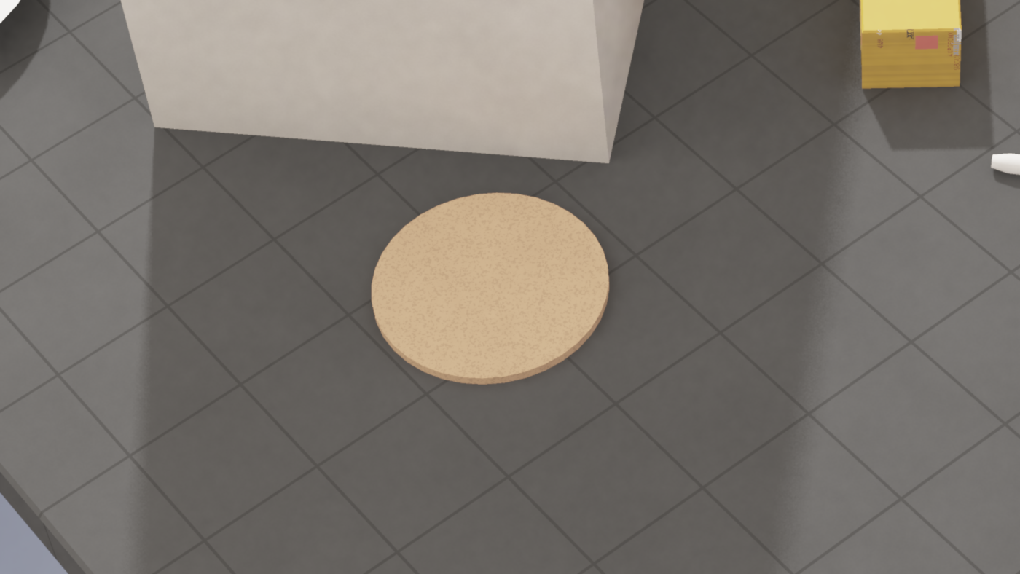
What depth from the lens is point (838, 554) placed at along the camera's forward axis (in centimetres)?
117.5

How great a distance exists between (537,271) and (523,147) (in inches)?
2.63

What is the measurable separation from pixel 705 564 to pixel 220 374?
219 mm

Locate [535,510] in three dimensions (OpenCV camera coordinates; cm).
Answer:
(1.0, 8.6, 120.0)

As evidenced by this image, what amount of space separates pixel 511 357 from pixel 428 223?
0.081 m

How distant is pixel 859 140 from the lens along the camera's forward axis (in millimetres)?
1305

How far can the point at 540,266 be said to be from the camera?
1272mm

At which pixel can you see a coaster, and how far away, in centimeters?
[490, 288], 126.7 centimeters

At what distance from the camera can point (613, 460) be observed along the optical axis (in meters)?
1.212

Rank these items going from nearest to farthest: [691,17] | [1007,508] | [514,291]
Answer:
1. [1007,508]
2. [514,291]
3. [691,17]

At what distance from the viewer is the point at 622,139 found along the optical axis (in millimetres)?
1317

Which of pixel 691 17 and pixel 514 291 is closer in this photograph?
pixel 514 291

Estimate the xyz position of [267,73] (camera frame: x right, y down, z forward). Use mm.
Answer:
(-102, -90, 1305)

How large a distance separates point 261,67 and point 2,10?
0.140 m

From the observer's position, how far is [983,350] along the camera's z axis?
4.034 ft

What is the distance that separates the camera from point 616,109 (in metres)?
1.318

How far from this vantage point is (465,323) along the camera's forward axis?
1257 millimetres

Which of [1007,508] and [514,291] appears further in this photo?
[514,291]
